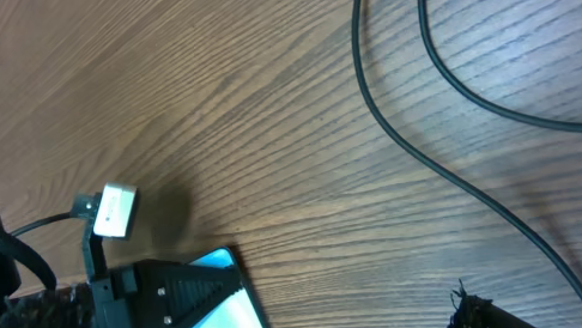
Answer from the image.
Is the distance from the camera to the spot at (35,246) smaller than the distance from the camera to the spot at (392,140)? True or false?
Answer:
false
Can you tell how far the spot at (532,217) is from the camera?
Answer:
Close to 23.2 centimeters.
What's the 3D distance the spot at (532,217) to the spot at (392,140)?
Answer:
~9.2 centimeters
